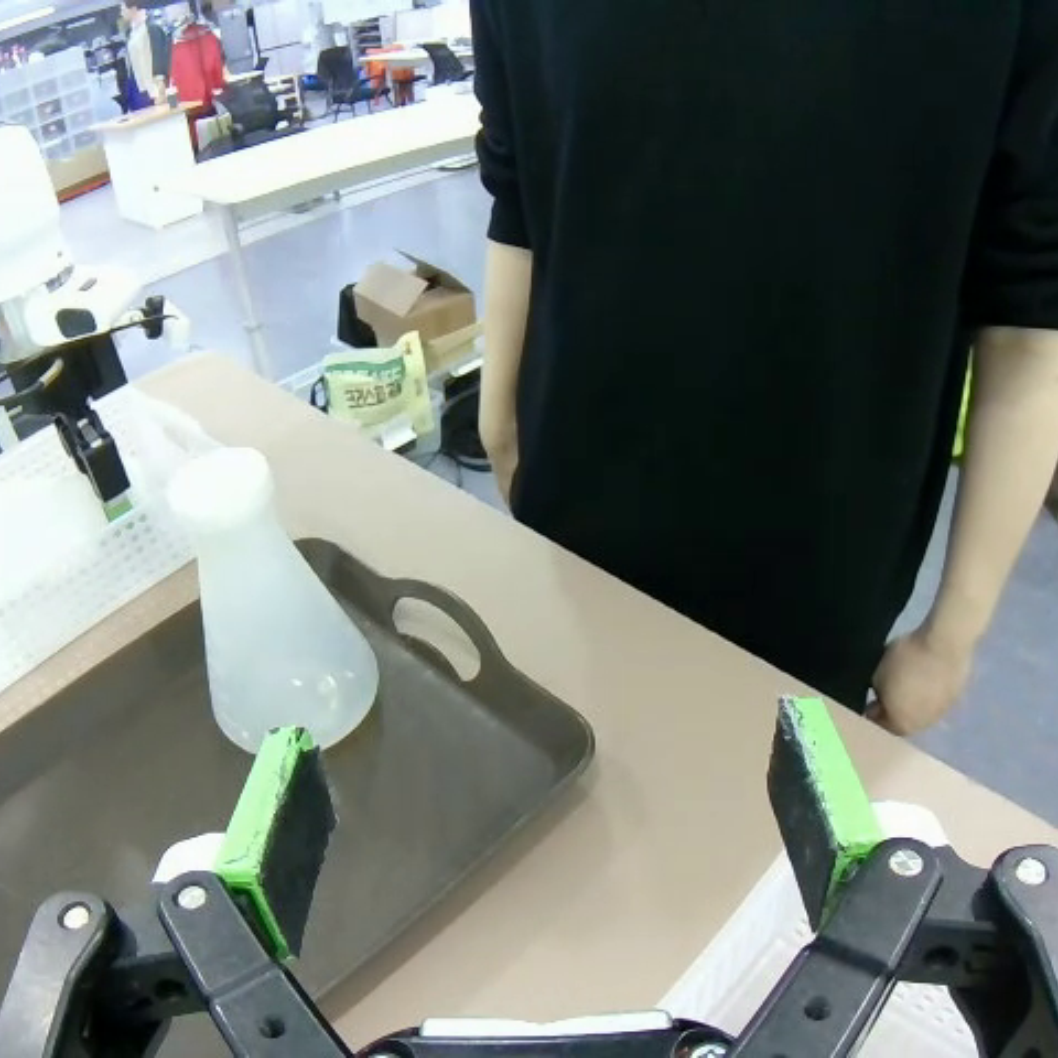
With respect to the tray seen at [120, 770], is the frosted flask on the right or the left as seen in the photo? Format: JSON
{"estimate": "right"}

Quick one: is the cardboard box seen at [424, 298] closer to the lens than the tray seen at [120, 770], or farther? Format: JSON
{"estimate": "farther"}

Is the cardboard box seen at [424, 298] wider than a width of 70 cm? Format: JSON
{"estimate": false}

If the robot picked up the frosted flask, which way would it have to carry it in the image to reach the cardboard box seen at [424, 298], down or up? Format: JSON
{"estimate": "up"}

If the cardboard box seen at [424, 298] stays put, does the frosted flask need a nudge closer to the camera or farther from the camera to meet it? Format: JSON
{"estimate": "farther"}

